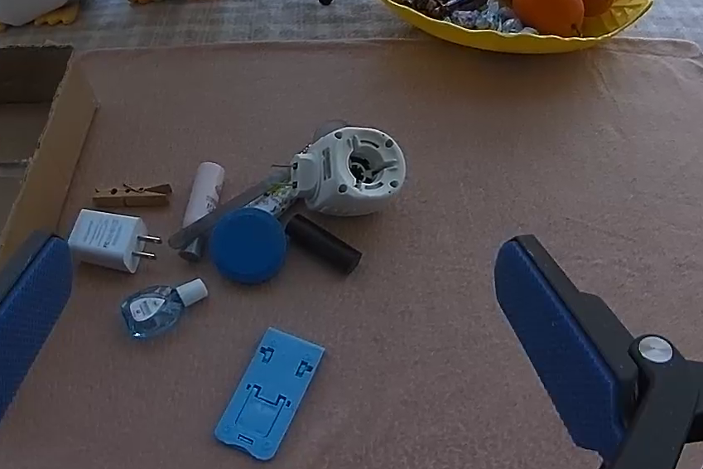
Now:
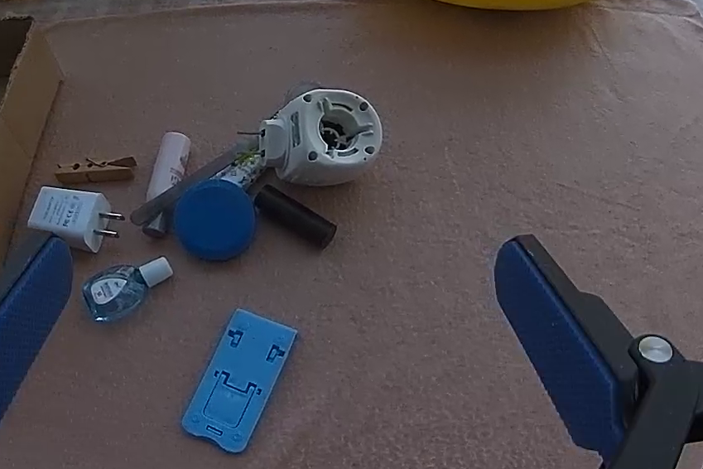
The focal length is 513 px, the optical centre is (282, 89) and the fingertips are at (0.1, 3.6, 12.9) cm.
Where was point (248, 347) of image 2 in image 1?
[278, 363]
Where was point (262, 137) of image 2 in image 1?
[294, 170]
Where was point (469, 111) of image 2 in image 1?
[483, 149]
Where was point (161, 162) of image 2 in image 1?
[197, 190]
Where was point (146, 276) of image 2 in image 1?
[183, 296]
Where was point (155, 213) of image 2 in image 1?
[191, 238]
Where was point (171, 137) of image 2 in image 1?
[207, 167]
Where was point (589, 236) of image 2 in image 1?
[592, 266]
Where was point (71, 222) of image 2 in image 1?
[111, 244]
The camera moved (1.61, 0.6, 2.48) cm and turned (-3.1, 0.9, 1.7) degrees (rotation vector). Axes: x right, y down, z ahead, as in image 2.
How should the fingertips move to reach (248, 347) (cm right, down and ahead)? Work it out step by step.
Match in image 1: (278, 363)
Lens distortion: too large to triangulate
Estimated depth ≈ 25.0 cm
Right of the camera ≈ -1.8 cm
Down from the camera ≈ 13.8 cm
From the fingertips = (right, down, depth) − fingertips = (-1.8, 13.8, 25.0) − (0.1, 3.6, 12.9) = (-1.9, 10.2, 12.1) cm
Would the fingertips close on that exact spot? no
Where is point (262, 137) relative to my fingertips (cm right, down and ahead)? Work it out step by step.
Match in image 1: (294, 170)
Lens distortion: small
Without the rotation = (294, 170) rotated by (3.1, -0.9, -1.7) degrees = (288, 141)
Disparity in x = 288 − 262 = 26 px
Pixels from centre = 288 − 282 = 6 px
Depth = (focal length × move right − pixels from centre × move ahead) / disparity = (513 × 1.61 − 6 × 2.48) / 26 = (825.93 − 14.88) / 26 = 811.05 / 26 = 31.2 cm
Right of the camera = (x − centre x) × depth / focal length = (262 − 282) × 31.2 / 513 = -1.2 cm
Down from the camera = (y − centre y) × depth / focal length = (137 − 89) × 31.2 / 513 = 2.9 cm
From the fingertips = (right, down, depth) − fingertips = (-1.2, 2.9, 31.2) − (0.1, 3.6, 12.9) = (-1.3, -0.7, 18.3) cm
Would the fingertips close on that exact spot? no
